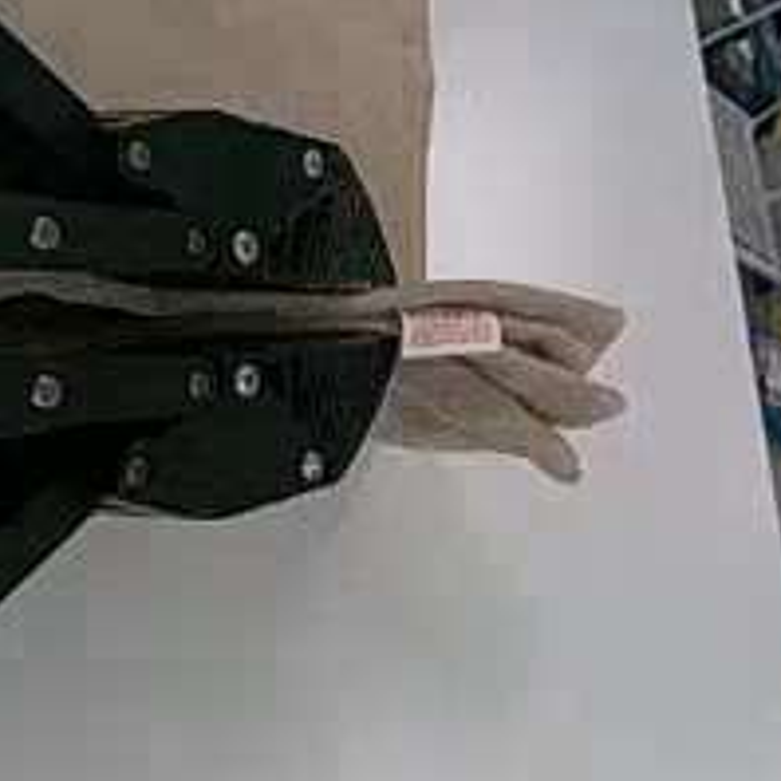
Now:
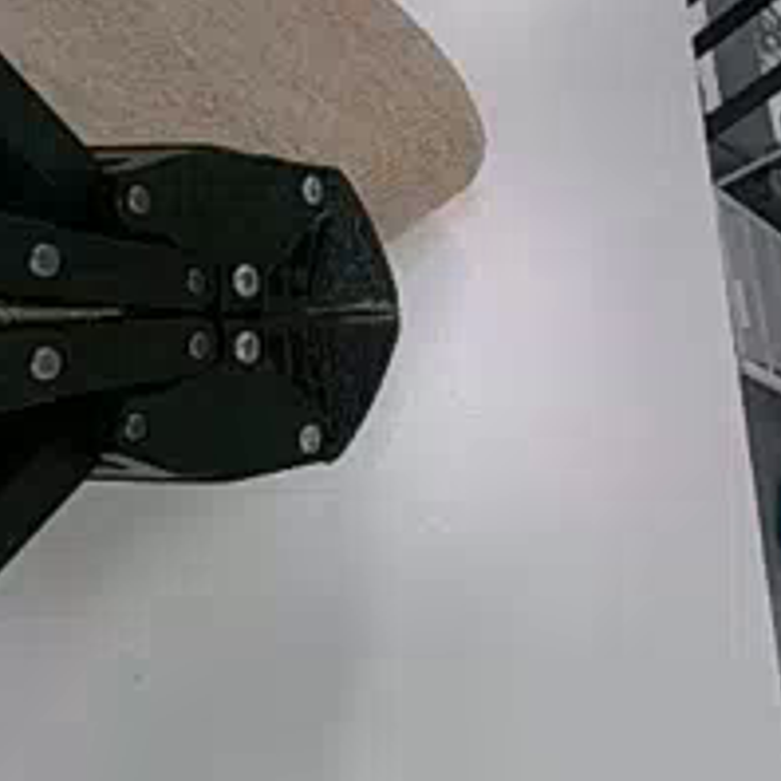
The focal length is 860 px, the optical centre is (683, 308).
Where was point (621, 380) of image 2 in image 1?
[645, 212]
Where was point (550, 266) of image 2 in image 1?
[588, 122]
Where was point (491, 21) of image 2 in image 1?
out of view
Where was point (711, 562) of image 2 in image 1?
[715, 349]
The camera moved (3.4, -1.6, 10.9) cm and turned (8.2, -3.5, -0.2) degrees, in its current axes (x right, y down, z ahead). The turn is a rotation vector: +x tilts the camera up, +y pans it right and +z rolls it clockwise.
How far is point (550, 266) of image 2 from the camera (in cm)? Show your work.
In image 1: (588, 122)
Lens distortion: small
Without the rotation = (588, 122) rotated by (-8.2, 3.5, 0.2) degrees = (643, 248)
Disparity in x = 643 - 550 = 93 px
Pixels from centre = 643 - 683 = -40 px
Depth = (focal length × move right - pixels from centre × move ahead) / disparity = (860 × 3.4 - (-40) × 10.9) / 93 = (2924 - (-436)) / 93 = 3360 / 93 = 36.1 cm
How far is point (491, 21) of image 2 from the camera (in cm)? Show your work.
In image 1: out of view, so can't triangulate
Estimated depth ≈ 41.2 cm
